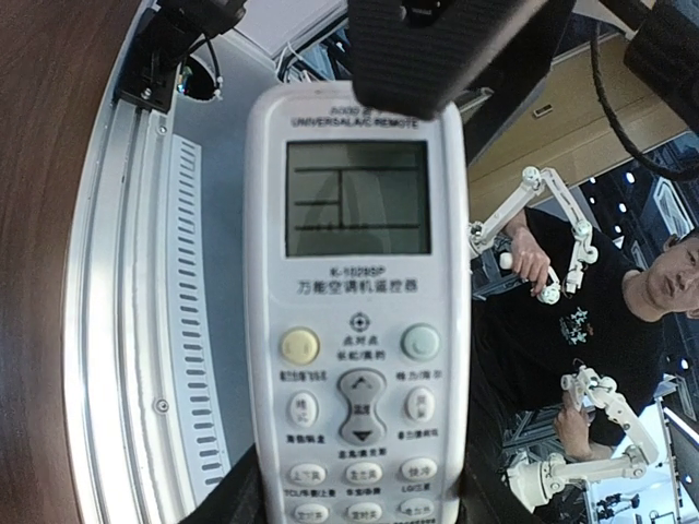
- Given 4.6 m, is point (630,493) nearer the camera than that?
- yes
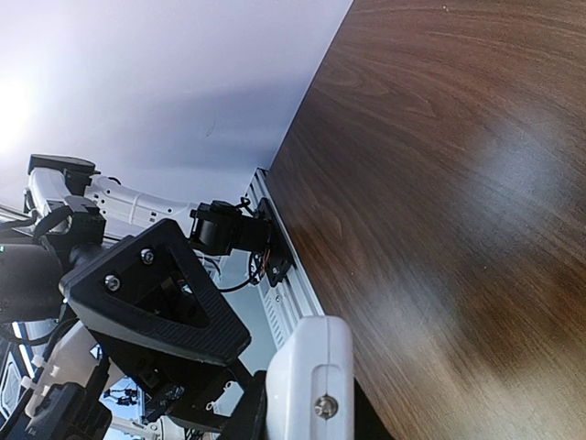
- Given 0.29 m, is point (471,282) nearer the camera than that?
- yes
